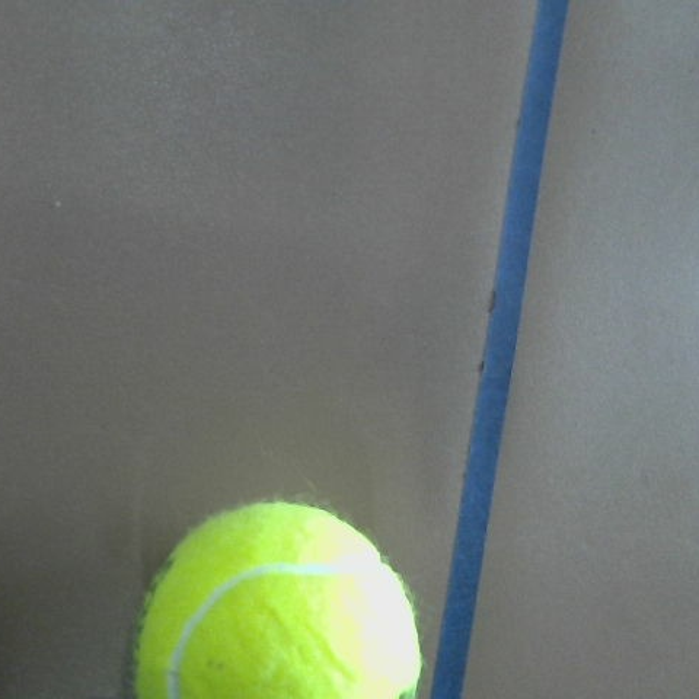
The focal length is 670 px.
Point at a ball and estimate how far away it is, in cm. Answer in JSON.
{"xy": [275, 603], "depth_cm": 13.8}
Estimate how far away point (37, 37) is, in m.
0.184
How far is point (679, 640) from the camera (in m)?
0.223
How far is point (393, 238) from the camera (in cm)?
20.3
